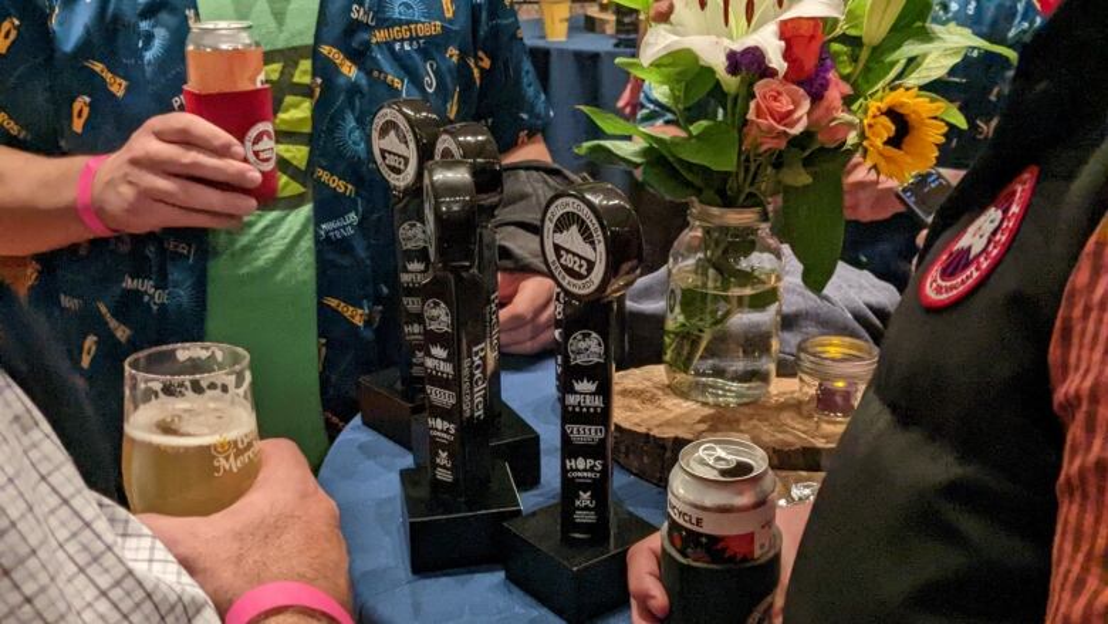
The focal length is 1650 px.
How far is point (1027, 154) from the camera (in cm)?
81.0
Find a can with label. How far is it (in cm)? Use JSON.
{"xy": [233, 93], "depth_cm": 120.4}
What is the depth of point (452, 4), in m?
1.45
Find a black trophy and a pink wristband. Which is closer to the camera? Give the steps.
Black trophy: pixel (455, 391), depth ≈ 111.4 cm
Pink wristband: pixel (87, 198), depth ≈ 129.1 cm
Depths: 111.4 < 129.1
Answer: black trophy
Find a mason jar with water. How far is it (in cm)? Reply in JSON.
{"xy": [723, 306], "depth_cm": 126.1}
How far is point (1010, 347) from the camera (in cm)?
77.4
